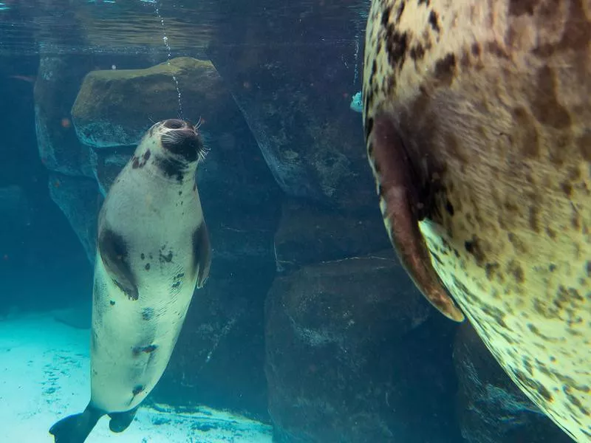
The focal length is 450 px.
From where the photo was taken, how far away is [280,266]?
9195 mm

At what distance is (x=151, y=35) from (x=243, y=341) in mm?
10277

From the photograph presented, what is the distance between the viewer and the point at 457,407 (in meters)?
7.05

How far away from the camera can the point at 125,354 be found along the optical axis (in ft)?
21.6

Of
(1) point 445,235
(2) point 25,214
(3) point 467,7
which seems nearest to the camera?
(3) point 467,7

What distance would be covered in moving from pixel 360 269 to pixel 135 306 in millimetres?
4025

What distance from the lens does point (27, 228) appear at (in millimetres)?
16922

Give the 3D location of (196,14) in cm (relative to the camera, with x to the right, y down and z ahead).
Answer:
(-253, -532, 1143)

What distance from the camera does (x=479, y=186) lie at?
36.0 inches

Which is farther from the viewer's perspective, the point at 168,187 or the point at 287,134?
the point at 287,134

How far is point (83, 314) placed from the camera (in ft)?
49.8

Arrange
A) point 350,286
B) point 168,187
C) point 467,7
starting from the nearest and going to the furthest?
1. point 467,7
2. point 168,187
3. point 350,286

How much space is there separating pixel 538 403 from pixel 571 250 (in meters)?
0.79

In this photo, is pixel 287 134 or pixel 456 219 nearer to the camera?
pixel 456 219

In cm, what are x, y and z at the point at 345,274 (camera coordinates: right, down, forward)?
(91, 97, 814)

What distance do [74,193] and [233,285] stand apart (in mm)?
6959

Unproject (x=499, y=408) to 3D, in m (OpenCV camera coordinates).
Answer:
(2.71, 2.49, 5.93)

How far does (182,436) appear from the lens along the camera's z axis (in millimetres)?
8914

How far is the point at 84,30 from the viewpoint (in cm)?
1373

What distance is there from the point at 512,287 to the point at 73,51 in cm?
1898

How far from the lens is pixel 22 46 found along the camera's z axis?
16172 mm

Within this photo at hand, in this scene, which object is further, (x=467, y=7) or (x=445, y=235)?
(x=445, y=235)

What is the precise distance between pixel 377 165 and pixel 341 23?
1106cm
